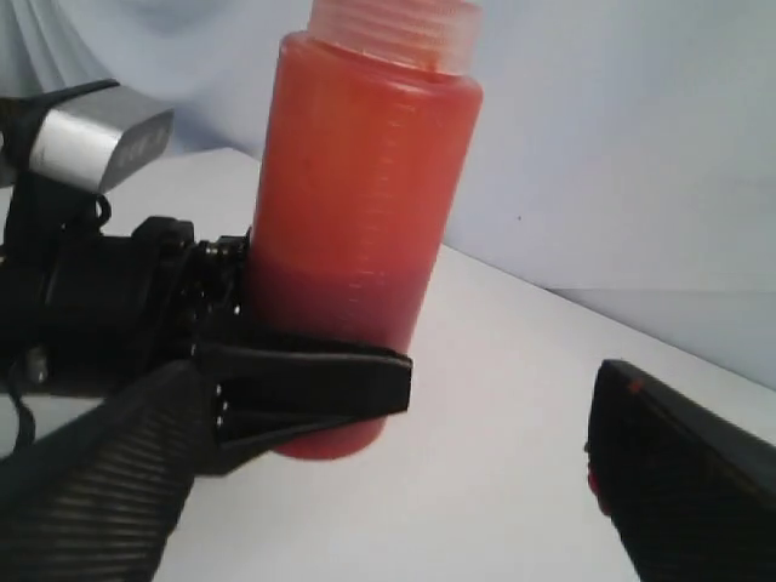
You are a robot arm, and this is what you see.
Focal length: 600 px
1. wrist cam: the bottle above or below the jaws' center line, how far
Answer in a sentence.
The tool-frame vertical offset from the gripper line to the bottle comes out to 2.4 inches up.
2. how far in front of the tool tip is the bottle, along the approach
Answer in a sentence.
Measured along the approach axis, the fingertips are short of the bottle by 2.3 inches.
